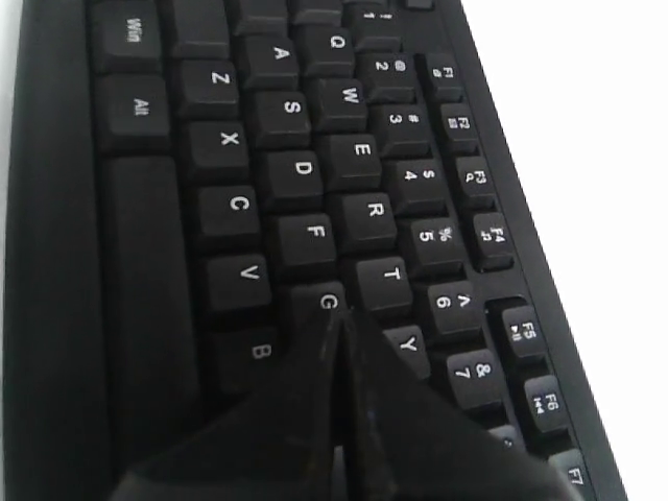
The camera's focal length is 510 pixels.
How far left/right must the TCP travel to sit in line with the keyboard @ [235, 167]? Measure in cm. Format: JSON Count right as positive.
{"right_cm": -2.7}
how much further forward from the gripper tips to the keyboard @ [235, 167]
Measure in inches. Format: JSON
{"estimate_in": 1.2}
